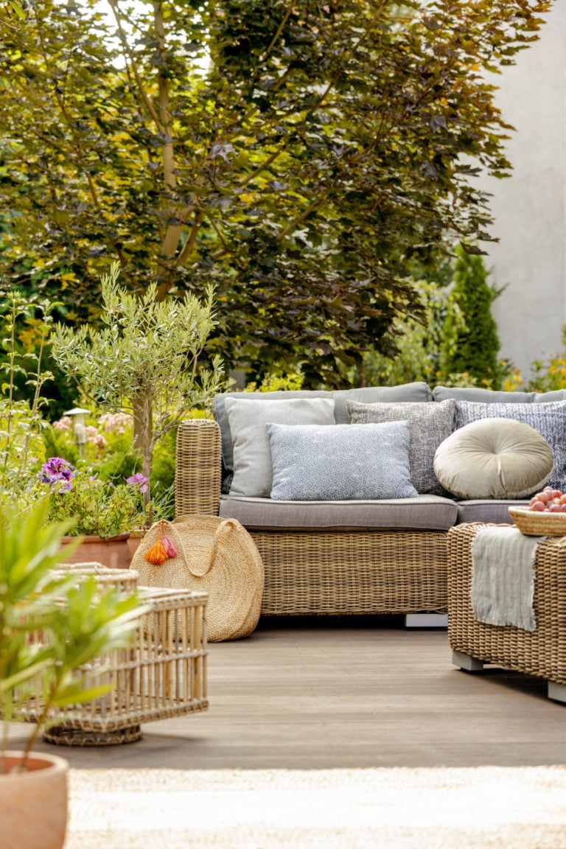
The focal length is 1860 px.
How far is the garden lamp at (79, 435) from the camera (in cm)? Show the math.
Endpoints: (68, 410), (84, 456)
True size: about 25.5 cm
Size in the image = sqrt((84 - 68)^2 + (456 - 410)^2) = 49 px
Distance from the camera = focal length * true size / size in the image = 1860 * 25.5 / 49 = 968.0 cm
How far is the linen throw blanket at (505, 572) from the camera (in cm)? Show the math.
Endpoints: (506, 526), (500, 626)
True size: about 30.1 cm
Size in the image = sqrt((506 - 500)^2 + (626 - 526)^2) = 100 px
Distance from the camera = focal length * true size / size in the image = 1860 * 30.1 / 100 = 559.9 cm
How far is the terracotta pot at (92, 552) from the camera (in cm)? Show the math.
Endpoints: (66, 559), (131, 554)
True size: about 26.6 cm
Size in the image = sqrt((131 - 66)^2 + (559 - 554)^2) = 65 px
Distance from the camera = focal length * true size / size in the image = 1860 * 26.6 / 65 = 761.2 cm
